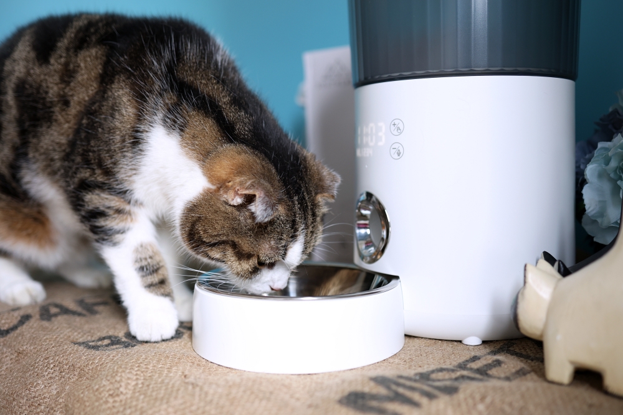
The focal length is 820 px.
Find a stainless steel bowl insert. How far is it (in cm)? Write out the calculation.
Location: (314, 283)
Opposite edges: (198, 287), (396, 279)
Apparent span = sqrt((396 - 198)^2 + (287 - 279)^2) = 198 px
Real span: about 17.1 cm
Distance = focal length * real span / apparent span = 820 * 17.1 / 198 = 70.8 cm
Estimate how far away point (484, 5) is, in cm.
58.1
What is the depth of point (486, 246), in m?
0.601
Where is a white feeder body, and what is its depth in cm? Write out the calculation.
Location: (466, 191)
Opposite edges: (459, 338), (474, 77)
Apparent span = sqrt((474 - 459)^2 + (338 - 77)^2) = 261 px
Real span: about 19.3 cm
Distance = focal length * real span / apparent span = 820 * 19.3 / 261 = 60.6 cm
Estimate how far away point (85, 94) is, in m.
0.693
